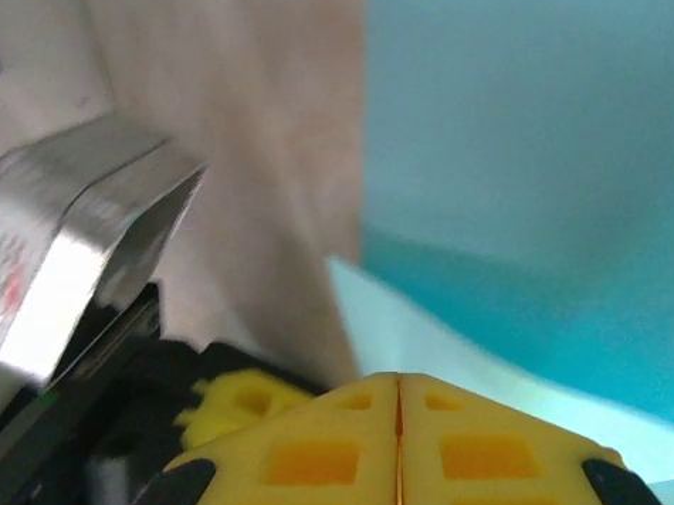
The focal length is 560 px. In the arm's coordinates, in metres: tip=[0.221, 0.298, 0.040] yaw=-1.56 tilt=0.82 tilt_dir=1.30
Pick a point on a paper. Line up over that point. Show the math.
Paper: at (610, 100)
Going straight down, the gripper lands at: (509, 335)
Offset right in the picture ≈ 0.017 m
Offset up in the picture ≈ 0.049 m
Picture right, in the arm's axes = (cos(yaw), sin(yaw)) = (cos(-1.56), sin(-1.56)) = (0.011, -1.000)
Picture up, in the arm's axes = (-sin(yaw), cos(yaw)) = (1.000, 0.011)
Move = offset right * picture right + offset up * picture up = 0.017 * (0.011, -1.000) + 0.049 * (1.000, 0.011) = (0.049, -0.016) m
Target = tip + move = (0.221, 0.298) + (0.049, -0.016) = (0.270, 0.282) m
Length of the move = sqrt(0.049^2 + (-0.016)^2) = 0.052 m
Lined up to begin with (within 0.02 m)? 0.052 >= 0.02, so no
